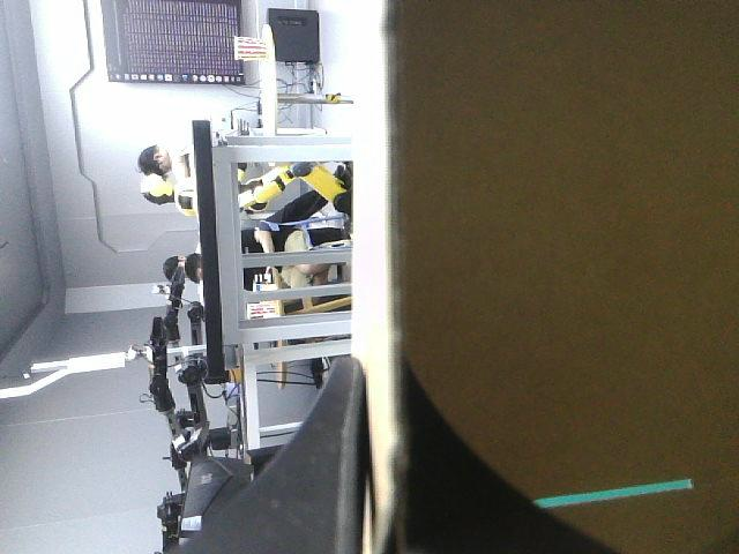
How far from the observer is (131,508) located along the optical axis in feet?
9.85

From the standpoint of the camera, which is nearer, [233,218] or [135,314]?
[233,218]

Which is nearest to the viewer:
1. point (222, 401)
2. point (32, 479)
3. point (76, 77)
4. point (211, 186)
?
point (211, 186)

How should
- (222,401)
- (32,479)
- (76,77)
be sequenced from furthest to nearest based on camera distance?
(76,77), (32,479), (222,401)

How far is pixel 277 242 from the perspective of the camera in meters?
3.64

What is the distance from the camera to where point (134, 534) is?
2.85m

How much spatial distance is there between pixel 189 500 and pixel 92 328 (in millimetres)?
3645

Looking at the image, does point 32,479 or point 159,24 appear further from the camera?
point 159,24

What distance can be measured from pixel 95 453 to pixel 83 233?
1.98 m

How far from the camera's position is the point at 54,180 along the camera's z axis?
4483 mm

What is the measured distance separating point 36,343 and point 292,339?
10.739 ft

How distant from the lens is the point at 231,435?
2195 millimetres

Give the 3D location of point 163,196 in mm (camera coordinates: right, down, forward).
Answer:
(-1179, -303, 3357)

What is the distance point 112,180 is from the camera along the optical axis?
4.58 m

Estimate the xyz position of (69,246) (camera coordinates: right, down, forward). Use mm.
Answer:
(-2391, -16, 4670)

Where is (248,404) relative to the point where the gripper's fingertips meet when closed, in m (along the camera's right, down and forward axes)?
(-0.369, 0.464, 1.695)

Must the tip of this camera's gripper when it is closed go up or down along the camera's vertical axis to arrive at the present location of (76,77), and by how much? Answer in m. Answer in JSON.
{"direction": "up", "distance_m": 1.300}

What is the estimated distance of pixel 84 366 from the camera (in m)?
2.00

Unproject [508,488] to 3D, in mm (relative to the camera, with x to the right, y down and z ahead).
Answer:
(18, 30, 71)

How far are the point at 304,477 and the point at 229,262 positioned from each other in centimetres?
152.3

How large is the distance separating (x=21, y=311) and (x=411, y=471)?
4965mm

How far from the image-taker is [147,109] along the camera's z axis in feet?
14.74

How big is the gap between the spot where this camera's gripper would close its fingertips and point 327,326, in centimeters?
171.7

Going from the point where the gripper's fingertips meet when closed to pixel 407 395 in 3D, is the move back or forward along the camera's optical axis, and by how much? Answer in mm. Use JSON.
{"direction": "back", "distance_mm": 23}

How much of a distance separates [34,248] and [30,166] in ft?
2.09

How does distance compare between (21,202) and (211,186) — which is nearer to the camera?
(211,186)

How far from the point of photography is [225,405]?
215.4 centimetres
